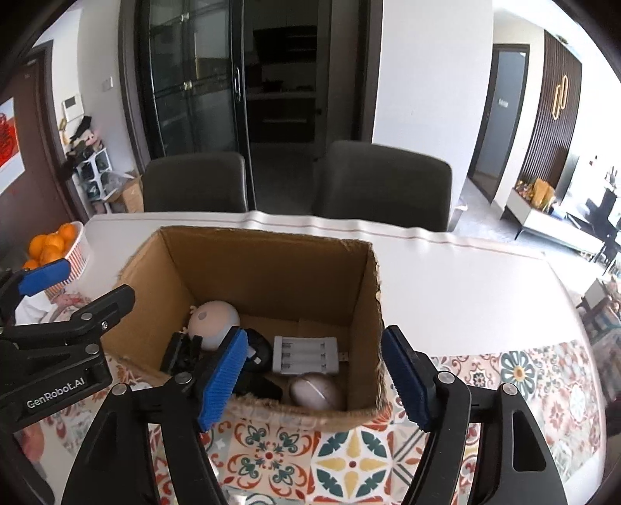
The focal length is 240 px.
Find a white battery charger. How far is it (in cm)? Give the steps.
Position in the image: (305, 354)
Edge pixels: (272, 355), (338, 356)
Span in the image = sqrt((338 - 272)^2 + (356 - 355)^2) = 66 px
True span: about 7.5 cm
Depth = focal length * true span / span in the image = 240 * 7.5 / 66 = 27.3 cm
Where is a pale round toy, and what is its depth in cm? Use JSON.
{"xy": [214, 323], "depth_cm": 26.6}
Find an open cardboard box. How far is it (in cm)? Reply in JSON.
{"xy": [268, 264], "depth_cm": 24.4}
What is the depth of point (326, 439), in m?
0.217
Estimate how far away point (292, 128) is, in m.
2.694
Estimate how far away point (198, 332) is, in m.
0.261
